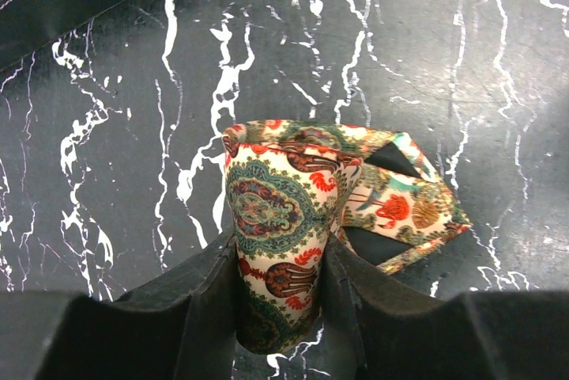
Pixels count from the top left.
How far left or right should I steer the arm to line up with the patterned cloth @ [306, 189]? (in millimeters) Tell me briefly.
Looks like 9 millimeters to the right.
